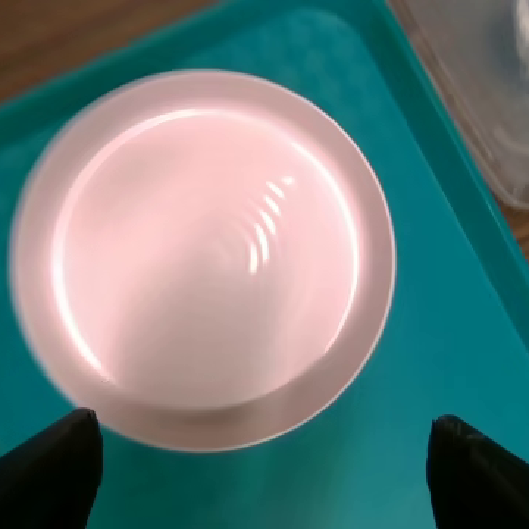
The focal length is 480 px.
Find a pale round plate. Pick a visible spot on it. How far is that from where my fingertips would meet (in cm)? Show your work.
Where the fingertips would meet: pixel (262, 435), depth ≈ 9.5 cm
Pale round plate: pixel (207, 257), depth ≈ 24.7 cm
Ahead = object depth - fingertip depth = 24.7 - 9.5 = 15.2 cm
Right of the fingertips ≈ -3.0 cm
Down from the fingertips ≈ -3.8 cm
Distance = sqrt(ahead^2 + right^2 + down^2) = sqrt(15.2^2 + (-3.0)^2 + (-3.8)^2) = 16.0 cm
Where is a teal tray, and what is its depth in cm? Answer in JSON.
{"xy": [487, 338], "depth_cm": 26.0}
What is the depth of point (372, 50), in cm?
26.2
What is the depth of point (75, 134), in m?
0.23
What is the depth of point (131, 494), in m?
0.24
